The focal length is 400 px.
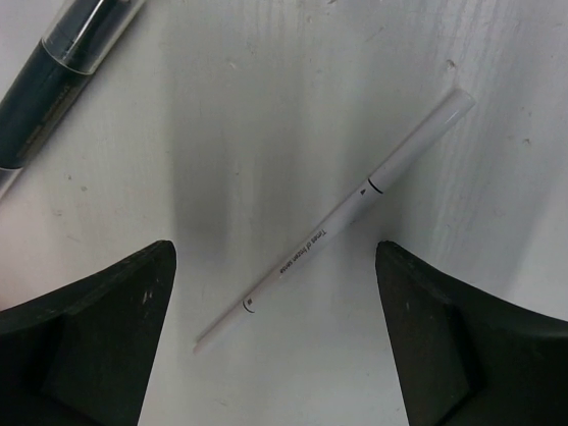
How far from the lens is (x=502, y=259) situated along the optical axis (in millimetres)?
148

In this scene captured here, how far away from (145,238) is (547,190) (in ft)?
0.50

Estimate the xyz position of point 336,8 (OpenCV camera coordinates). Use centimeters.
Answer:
(1.6, -6.1, 11.7)

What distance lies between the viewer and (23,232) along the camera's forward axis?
172 mm

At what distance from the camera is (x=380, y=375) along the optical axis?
18.2 centimetres

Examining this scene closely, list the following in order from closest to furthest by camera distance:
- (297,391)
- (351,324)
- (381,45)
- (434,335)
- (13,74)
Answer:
1. (434,335)
2. (381,45)
3. (13,74)
4. (351,324)
5. (297,391)

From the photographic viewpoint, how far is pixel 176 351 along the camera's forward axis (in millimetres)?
193

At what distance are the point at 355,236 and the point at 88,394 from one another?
0.10m

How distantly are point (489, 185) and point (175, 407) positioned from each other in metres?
0.19

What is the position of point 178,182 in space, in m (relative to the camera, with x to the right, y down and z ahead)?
(-0.040, -0.011, 0.151)

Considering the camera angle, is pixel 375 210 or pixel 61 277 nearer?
pixel 375 210

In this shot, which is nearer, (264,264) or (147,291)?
(147,291)

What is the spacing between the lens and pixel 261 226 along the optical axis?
0.508 ft

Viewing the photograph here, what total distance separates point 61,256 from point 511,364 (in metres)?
0.17

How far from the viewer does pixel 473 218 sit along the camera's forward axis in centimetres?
14.2

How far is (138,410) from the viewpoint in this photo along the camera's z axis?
0.387ft

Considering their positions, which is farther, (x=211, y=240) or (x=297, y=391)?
(x=297, y=391)

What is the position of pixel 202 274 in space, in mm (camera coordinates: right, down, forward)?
(-34, 26, 169)

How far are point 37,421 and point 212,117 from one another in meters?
0.10

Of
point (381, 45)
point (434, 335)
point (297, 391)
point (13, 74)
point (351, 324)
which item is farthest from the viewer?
point (297, 391)

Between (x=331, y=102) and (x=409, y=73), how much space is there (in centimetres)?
2.6

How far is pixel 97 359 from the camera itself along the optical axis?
93mm

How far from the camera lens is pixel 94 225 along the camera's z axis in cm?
16.5
